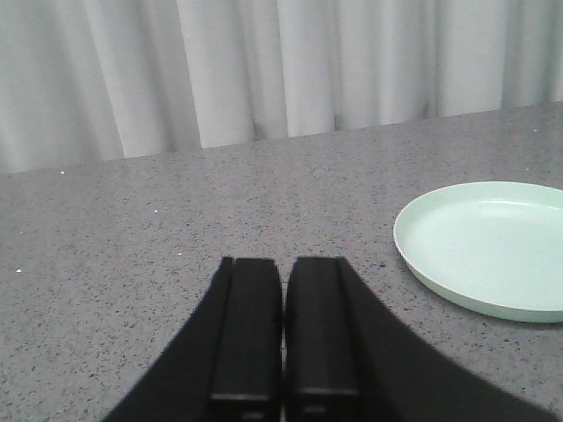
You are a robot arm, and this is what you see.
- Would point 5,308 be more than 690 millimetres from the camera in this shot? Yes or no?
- No.
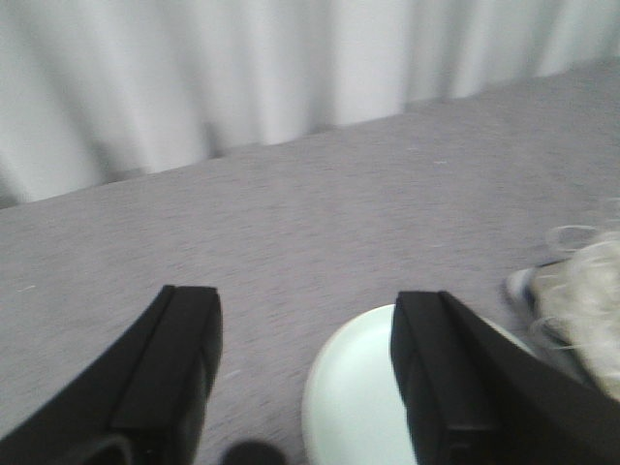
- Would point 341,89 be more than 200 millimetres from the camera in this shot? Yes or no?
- Yes.
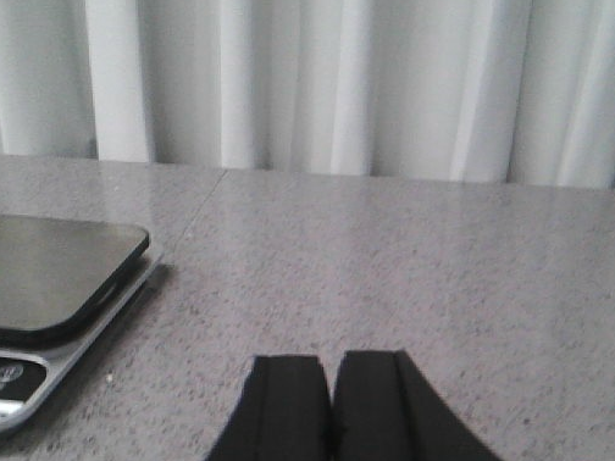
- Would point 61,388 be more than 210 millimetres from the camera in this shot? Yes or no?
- Yes.
